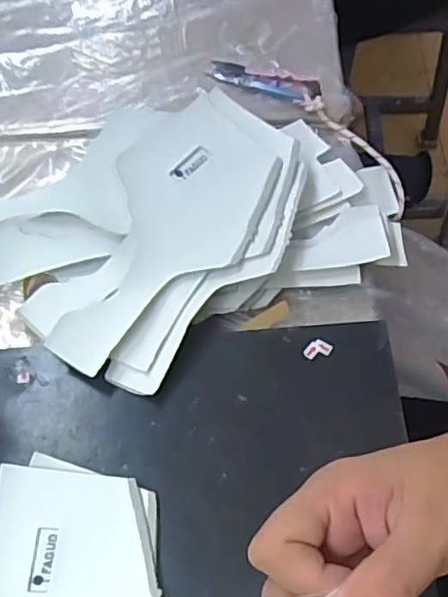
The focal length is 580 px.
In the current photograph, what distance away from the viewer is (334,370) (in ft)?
1.188

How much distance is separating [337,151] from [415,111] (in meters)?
1.007

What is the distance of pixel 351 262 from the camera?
1.338 feet

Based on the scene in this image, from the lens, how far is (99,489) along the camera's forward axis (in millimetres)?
325

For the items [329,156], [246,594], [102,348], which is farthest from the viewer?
[329,156]

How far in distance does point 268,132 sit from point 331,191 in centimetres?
6.2

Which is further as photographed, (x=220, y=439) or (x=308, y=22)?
(x=308, y=22)

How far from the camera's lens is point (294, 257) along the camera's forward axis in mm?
418

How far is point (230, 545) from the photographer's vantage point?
307 mm

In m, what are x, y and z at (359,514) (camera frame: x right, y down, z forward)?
(0.049, 0.079, 0.196)

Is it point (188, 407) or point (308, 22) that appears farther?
point (308, 22)

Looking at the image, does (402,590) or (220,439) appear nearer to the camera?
(402,590)

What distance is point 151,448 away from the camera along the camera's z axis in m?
0.341

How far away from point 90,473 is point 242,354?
0.118 meters

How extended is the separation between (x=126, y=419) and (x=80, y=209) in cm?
14.8

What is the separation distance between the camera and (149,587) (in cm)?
29.2

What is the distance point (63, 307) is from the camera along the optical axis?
380mm

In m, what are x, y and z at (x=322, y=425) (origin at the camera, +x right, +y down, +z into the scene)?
(0.060, 0.080, 0.342)

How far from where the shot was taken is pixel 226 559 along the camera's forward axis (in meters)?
0.304

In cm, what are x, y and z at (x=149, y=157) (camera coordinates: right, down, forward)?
(-4.8, -8.8, 43.0)

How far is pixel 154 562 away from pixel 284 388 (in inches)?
5.09

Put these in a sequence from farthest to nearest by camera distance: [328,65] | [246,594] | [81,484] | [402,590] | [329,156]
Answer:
[328,65]
[329,156]
[81,484]
[246,594]
[402,590]

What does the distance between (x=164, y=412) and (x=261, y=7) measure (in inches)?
15.06
